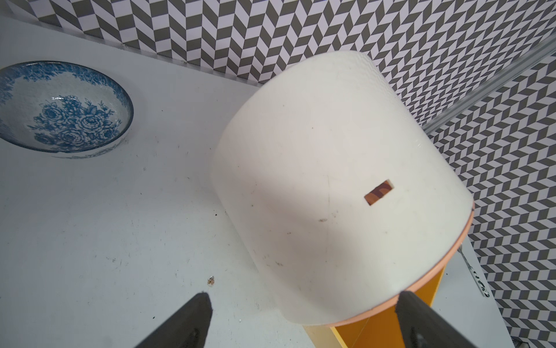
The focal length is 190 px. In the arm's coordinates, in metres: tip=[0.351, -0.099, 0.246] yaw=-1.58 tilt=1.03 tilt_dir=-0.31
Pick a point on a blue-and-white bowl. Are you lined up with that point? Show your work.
Blue-and-white bowl: at (66, 109)
Where the gripper would land if it went straight down: (222, 296)
Offset right in the picture ≈ -0.237 m
Offset up in the picture ≈ 0.205 m
Picture right, in the arm's axes = (cos(yaw), sin(yaw)) = (cos(-1.58), sin(-1.58)) = (-0.009, -1.000)
Picture up, in the arm's axes = (-sin(yaw), cos(yaw)) = (1.000, -0.009)
Move = offset right × picture right + offset up × picture up = -0.237 × (-0.009, -1.000) + 0.205 × (1.000, -0.009) = (0.207, 0.235) m
Target = tip + move = (0.351, -0.099) + (0.207, 0.235) = (0.558, 0.136) m
Distance to move = √(0.207² + 0.235²) = 0.313 m
Lined up (within 0.02 m)? 0.313 ≥ 0.02, so no
